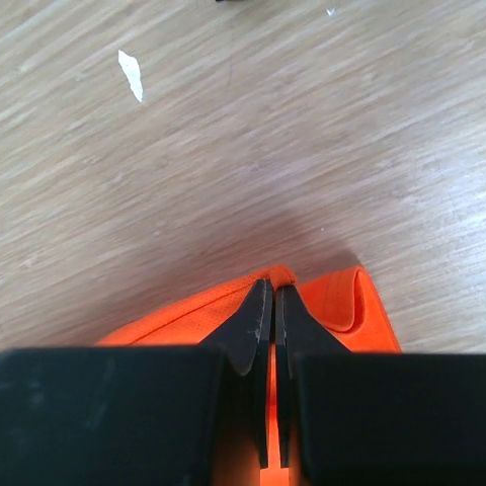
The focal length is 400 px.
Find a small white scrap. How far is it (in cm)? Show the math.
Location: (129, 63)
Opposite edges: (124, 52), (142, 94)
Apparent size = sqrt((142 - 124)^2 + (94 - 52)^2) = 46 px
Real size ≈ 2.5 cm
Distance from the camera = focal length * real size / apparent size = 400 * 2.5 / 46 = 21.7 cm
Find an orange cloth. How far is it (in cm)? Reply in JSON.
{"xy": [342, 299], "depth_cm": 21.2}
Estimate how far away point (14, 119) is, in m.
0.248
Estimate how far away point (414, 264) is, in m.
0.226
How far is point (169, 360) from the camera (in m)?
0.034
